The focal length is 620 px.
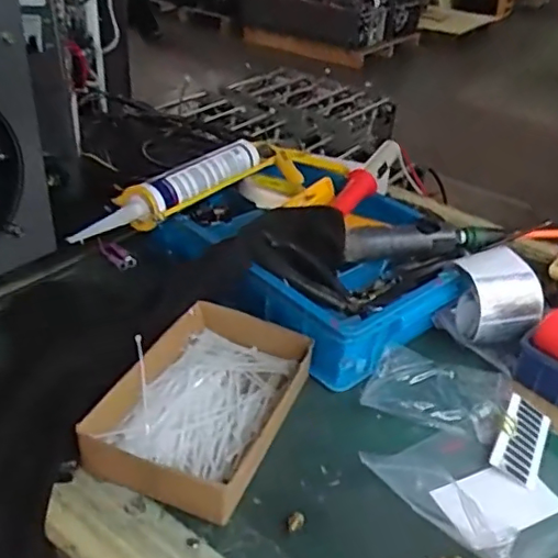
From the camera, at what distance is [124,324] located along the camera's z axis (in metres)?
0.622

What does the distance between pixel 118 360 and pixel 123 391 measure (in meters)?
0.036

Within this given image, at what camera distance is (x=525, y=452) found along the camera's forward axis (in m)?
0.583

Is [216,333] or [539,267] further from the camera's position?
[539,267]

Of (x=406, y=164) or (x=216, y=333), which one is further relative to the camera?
(x=406, y=164)

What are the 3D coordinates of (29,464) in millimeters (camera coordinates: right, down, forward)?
(-214, 159, 530)

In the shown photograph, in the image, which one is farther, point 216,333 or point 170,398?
point 216,333

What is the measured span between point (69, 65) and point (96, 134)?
24.7 centimetres

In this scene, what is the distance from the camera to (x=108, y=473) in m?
0.518

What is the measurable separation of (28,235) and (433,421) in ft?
1.640

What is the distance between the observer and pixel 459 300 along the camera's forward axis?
730 millimetres

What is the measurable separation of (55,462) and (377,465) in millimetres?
280

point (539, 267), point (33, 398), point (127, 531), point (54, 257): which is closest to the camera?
point (127, 531)

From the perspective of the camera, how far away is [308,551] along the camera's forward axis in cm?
48.9

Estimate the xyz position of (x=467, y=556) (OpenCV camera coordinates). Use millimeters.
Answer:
(149, 219, 487)

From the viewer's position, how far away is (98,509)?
505mm

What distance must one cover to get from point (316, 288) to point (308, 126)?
1.933 meters

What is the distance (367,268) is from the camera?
0.744 m

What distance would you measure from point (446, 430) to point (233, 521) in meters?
0.233

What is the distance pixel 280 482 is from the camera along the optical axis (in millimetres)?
540

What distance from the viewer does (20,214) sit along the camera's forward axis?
69.9 centimetres

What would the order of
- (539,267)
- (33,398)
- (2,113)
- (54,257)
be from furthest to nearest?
(539,267) → (54,257) → (2,113) → (33,398)

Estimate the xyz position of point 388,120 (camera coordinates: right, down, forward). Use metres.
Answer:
(0.488, -0.709, 2.763)
